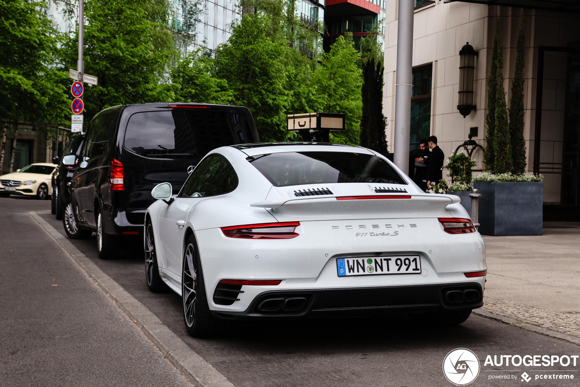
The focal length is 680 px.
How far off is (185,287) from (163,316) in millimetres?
642

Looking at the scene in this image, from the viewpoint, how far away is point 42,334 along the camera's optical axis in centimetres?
498

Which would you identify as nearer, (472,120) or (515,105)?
(515,105)

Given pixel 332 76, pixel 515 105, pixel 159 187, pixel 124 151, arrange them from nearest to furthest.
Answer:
1. pixel 159 187
2. pixel 124 151
3. pixel 515 105
4. pixel 332 76

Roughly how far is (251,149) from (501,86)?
9.29 metres

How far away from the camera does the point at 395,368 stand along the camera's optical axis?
161 inches

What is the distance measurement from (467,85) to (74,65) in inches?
816

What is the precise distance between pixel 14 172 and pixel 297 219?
26.3m

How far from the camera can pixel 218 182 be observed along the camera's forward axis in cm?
522

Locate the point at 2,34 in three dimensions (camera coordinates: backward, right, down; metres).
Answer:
(-27.94, -11.86, -6.55)

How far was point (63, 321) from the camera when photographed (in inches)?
213

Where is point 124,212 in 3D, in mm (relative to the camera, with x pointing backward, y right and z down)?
(-8500, -2077, 244)

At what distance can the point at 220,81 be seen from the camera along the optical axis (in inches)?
1465

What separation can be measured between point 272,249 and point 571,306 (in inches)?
125

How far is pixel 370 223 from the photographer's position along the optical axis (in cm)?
432

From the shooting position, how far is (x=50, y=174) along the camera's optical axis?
26.6 metres

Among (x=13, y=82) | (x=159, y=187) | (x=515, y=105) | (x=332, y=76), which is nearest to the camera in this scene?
(x=159, y=187)

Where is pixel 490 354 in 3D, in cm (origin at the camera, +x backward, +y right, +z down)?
(-440, 130, 105)

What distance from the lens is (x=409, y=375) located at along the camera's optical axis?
3.93 metres

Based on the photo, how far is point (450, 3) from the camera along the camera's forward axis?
60.9ft

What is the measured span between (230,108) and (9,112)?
22.2 metres

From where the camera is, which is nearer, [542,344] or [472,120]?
[542,344]

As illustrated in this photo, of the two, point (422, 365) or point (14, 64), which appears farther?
point (14, 64)
